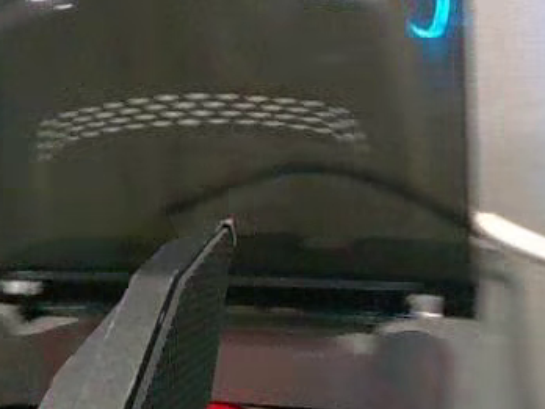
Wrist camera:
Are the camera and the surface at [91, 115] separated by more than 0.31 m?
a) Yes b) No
a)
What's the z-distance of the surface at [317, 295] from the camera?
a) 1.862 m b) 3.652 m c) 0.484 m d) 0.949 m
c)
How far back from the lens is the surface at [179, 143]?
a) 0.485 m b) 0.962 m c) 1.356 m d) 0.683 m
a)
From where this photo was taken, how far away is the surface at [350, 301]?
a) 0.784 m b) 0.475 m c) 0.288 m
b)
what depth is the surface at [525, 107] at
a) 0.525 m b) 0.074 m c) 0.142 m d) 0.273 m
a)
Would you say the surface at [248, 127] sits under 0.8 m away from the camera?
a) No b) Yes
b)
